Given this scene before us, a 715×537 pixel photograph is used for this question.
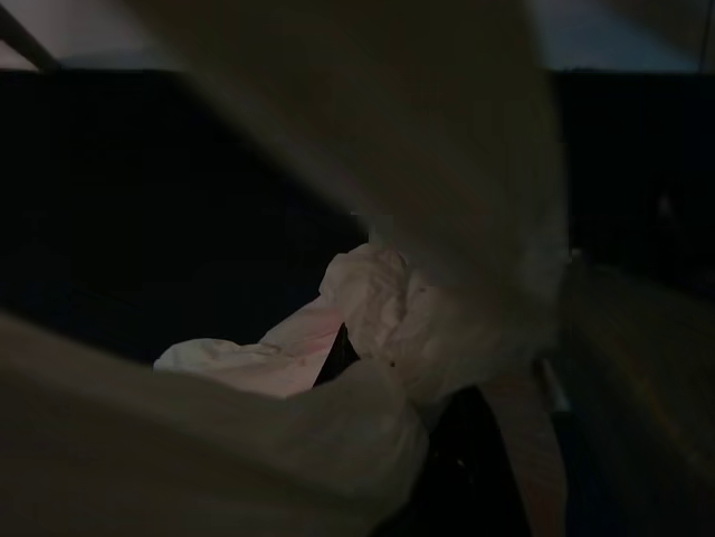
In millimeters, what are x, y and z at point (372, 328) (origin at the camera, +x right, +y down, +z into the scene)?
(2, 11, 83)

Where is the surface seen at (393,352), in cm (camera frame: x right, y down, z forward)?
(0.5, 1.4, 7.7)

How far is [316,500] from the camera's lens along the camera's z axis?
0.088 metres

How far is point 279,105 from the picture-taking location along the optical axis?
0.164m

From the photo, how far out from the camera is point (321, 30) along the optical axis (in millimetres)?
152

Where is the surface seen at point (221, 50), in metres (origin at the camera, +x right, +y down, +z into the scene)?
(-0.050, -0.077, 0.162)

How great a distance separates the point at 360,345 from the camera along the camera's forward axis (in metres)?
0.082

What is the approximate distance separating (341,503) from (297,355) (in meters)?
0.051

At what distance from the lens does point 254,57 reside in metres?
0.159

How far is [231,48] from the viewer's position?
6.27 inches

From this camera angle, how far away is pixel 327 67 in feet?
0.511

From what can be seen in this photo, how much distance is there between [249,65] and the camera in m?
0.160

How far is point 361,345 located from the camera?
0.082 m
